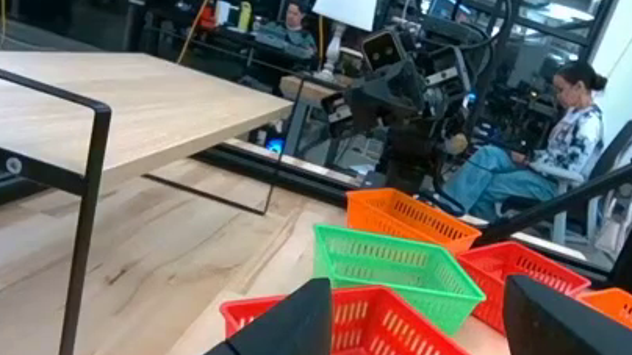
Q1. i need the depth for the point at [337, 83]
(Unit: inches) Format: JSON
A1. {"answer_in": 95.6}

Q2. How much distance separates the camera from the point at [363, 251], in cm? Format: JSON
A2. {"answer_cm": 54.6}

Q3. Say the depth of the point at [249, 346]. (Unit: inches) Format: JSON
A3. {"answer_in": 2.9}

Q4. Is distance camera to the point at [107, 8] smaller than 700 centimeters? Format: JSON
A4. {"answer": true}

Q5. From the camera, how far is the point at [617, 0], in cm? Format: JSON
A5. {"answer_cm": 360.9}

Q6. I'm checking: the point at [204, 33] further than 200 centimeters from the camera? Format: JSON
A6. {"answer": true}

